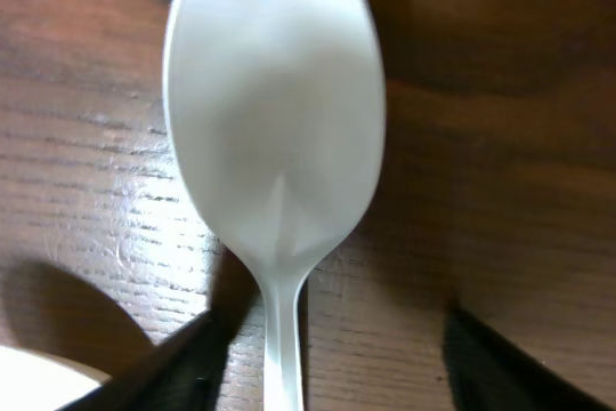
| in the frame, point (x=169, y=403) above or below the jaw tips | Below. |
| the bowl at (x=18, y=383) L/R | Left. |
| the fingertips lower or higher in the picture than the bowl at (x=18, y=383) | Higher. |
